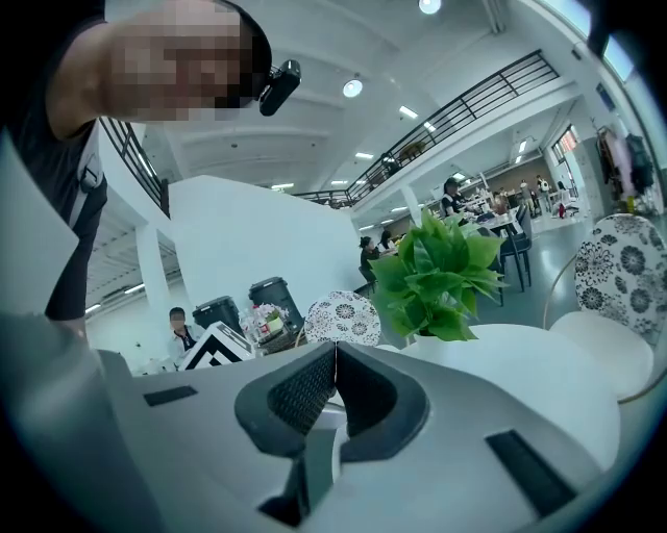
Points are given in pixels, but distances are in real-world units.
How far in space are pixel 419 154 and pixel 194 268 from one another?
6.256 m

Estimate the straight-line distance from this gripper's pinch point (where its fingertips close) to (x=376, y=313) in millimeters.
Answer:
749

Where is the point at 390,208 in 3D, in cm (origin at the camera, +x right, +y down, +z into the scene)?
(231.2, -234.9, 616.6)

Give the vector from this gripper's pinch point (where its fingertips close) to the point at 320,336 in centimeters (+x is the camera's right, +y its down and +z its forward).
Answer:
(-6.8, 32.2, 66.8)

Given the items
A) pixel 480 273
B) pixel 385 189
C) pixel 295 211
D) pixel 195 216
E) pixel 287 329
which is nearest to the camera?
pixel 480 273

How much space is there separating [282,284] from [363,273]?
56.19 inches

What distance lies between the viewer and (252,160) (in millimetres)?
4946

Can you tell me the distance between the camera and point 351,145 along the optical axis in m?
5.522

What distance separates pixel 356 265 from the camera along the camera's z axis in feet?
12.613

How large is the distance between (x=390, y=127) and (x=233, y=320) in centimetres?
793.2

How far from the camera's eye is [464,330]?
0.677 ft

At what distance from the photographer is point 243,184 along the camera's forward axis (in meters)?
2.770

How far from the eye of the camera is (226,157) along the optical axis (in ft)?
14.015

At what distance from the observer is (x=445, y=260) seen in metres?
0.210

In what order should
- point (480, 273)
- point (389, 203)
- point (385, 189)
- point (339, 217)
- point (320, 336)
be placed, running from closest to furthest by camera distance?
1. point (480, 273)
2. point (320, 336)
3. point (339, 217)
4. point (385, 189)
5. point (389, 203)

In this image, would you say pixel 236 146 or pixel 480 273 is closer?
pixel 480 273

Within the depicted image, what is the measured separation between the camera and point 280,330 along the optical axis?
1015mm

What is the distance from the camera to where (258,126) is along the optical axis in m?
3.760

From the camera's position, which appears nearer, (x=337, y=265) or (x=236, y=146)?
(x=337, y=265)

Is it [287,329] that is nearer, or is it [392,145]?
[287,329]

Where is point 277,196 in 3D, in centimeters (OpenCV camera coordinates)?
(-121.9, -146.9, 309.7)

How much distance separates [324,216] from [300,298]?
1974 millimetres

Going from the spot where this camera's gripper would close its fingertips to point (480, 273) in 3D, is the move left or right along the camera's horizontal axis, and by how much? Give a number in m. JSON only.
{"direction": "right", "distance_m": 0.219}

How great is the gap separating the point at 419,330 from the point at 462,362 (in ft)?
0.416

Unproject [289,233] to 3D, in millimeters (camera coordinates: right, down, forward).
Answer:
(-924, -632, 3084)

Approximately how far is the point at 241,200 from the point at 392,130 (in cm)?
656.6

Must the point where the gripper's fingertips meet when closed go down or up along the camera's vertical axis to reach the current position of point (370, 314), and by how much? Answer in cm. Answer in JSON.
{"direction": "down", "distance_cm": 21.2}
